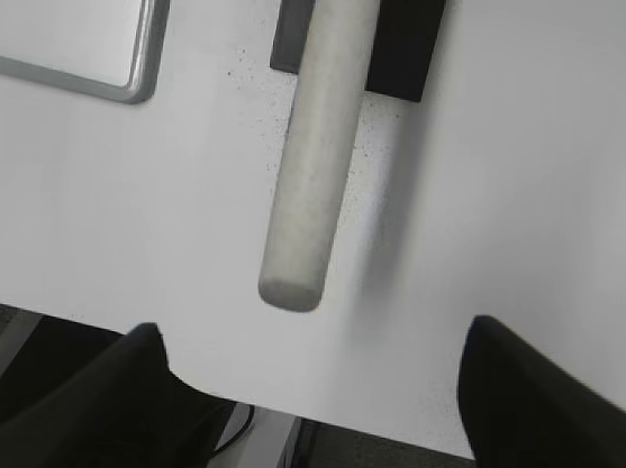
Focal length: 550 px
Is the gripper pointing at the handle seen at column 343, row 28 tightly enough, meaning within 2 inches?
Nope.

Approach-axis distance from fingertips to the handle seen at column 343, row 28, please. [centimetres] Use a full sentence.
Along the tool axis, the handle seen at column 343, row 28 sits beyond the tool tip by 5.0 centimetres.

